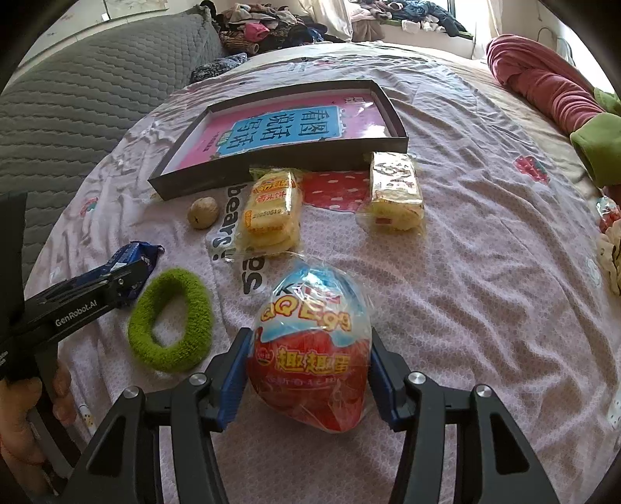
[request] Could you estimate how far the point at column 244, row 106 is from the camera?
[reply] Approximately 34.9 cm.
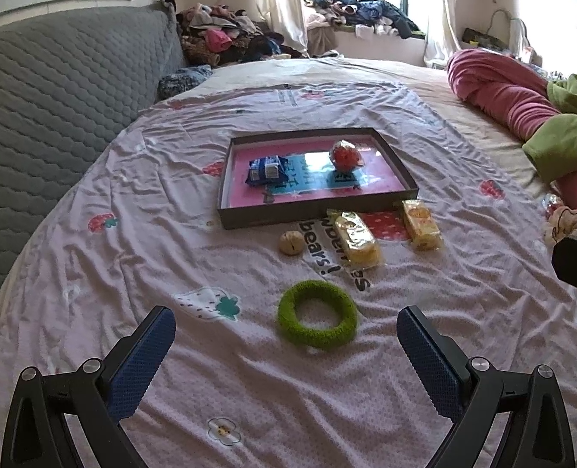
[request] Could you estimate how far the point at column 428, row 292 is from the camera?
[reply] Approximately 26.6 cm.
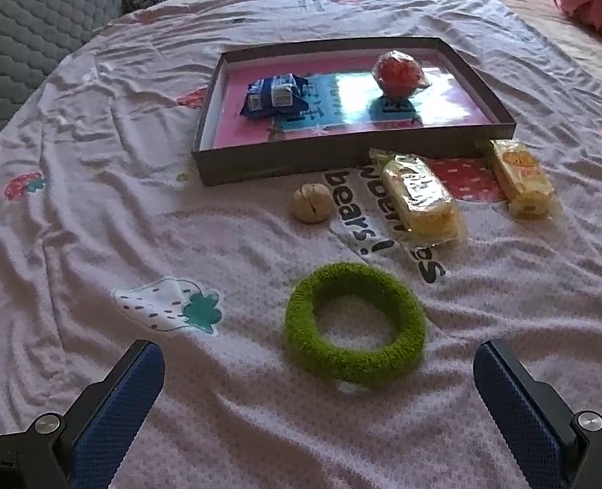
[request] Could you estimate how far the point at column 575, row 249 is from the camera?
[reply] Approximately 22.5 cm.
